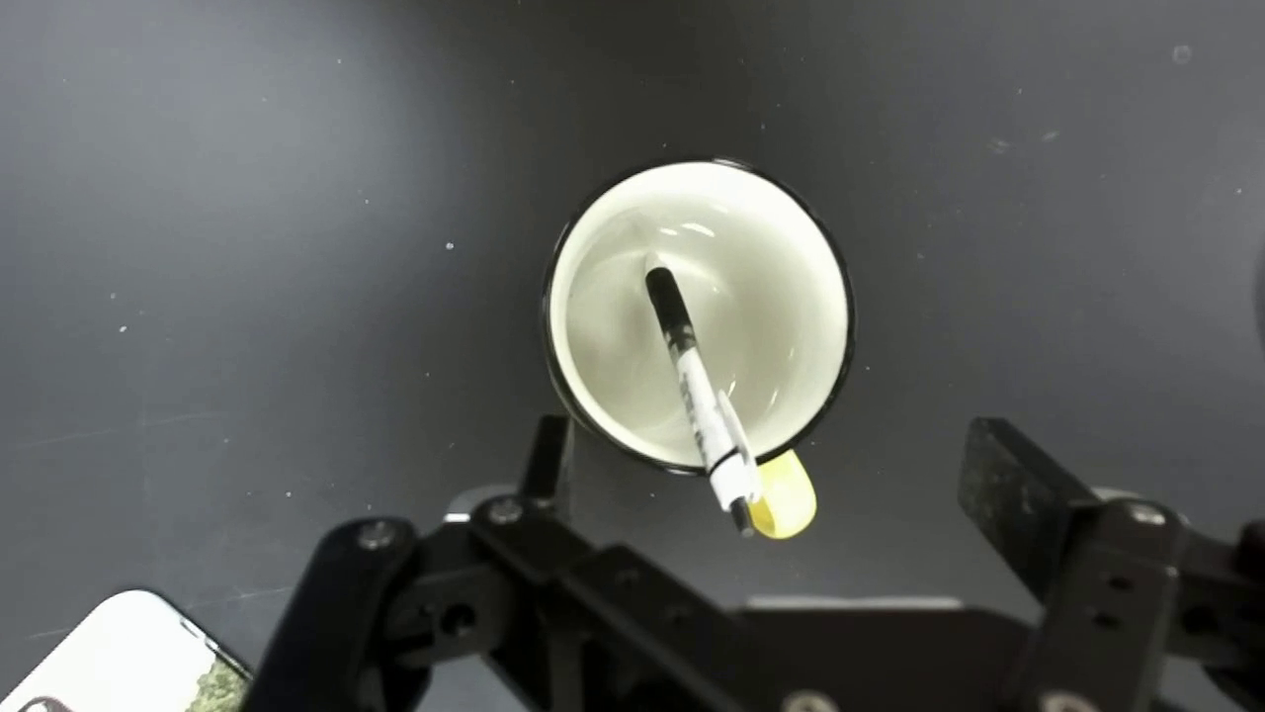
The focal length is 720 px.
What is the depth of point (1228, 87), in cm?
36.3
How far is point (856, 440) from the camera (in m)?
0.309
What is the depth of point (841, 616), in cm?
9.5
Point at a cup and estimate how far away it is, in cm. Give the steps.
Location: (705, 214)
Endpoints: (544, 338), (850, 294)
Apparent size = sqrt((850 - 544)**2 + (338 - 294)**2) = 309 px
Real size ~ 9.3 cm
Depth = focal length * real size / apparent size = 720 * 9.3 / 309 = 21.7 cm
